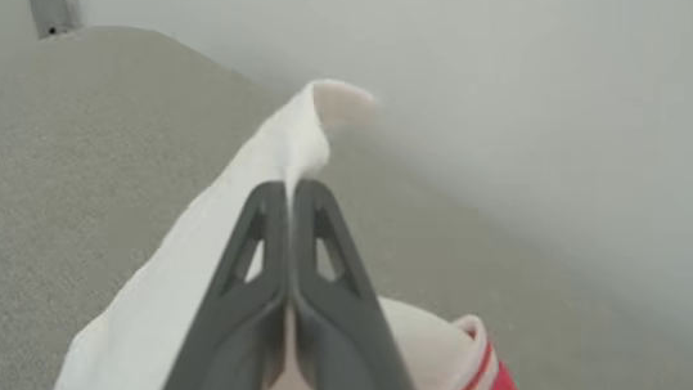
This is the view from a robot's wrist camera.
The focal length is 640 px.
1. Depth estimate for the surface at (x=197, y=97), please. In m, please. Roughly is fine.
0.46
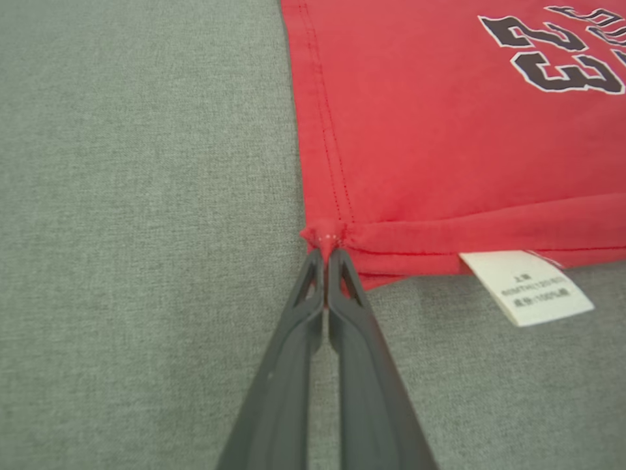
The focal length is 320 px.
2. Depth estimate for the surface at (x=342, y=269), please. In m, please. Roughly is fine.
0.09
